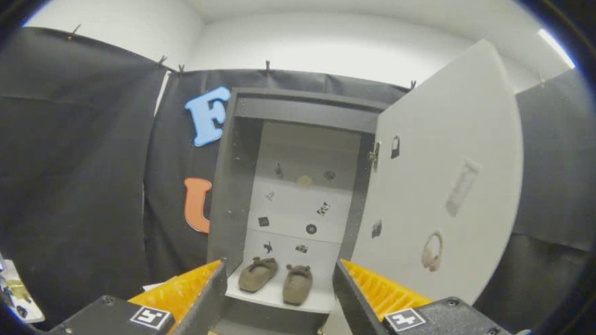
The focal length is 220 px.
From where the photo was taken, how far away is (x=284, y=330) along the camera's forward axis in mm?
566

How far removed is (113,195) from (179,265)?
562 millimetres

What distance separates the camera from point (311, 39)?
1200 millimetres

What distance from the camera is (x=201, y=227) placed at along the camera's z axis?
3.208ft

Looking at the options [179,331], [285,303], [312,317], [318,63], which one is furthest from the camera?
[318,63]

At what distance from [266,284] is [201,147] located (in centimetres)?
77.8

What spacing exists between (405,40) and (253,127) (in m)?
1.31

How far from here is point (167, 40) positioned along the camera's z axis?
1.01 metres

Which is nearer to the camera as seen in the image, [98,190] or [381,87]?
[98,190]

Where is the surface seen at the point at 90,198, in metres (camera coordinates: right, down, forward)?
(-0.952, 0.137, 0.670)

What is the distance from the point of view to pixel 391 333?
0.190ft

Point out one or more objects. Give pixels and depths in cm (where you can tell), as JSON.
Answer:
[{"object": "cabinet door", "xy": [447, 176]}, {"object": "shoe cabinet", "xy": [239, 156], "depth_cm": 59.7}]

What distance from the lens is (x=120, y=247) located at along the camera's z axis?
0.81 metres

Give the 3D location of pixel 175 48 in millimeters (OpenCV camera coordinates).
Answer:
(-778, -939, 1104)

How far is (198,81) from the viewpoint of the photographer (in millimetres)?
1057

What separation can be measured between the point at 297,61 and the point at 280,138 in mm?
728

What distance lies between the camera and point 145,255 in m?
0.97
